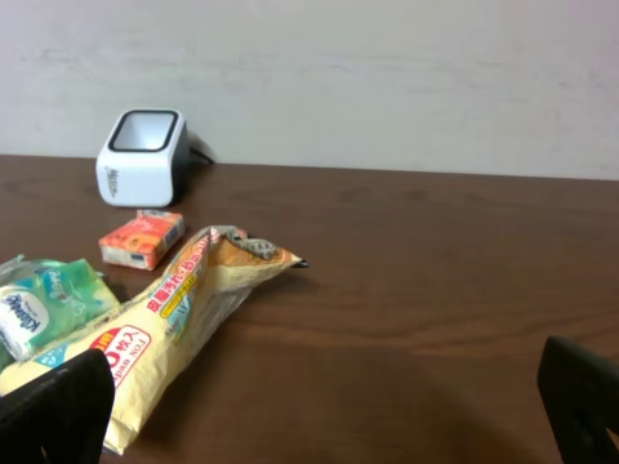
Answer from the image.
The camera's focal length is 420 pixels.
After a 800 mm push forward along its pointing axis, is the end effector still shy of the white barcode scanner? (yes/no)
no

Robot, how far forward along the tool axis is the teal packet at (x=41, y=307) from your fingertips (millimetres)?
161 mm

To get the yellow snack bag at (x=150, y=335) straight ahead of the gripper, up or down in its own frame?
down

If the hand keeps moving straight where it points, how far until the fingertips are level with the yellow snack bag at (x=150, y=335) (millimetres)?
115 mm

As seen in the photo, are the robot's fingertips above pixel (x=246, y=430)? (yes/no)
yes

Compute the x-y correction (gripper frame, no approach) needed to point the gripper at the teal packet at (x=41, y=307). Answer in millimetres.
188 mm left, 94 mm down

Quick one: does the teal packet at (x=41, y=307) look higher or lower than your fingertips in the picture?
higher

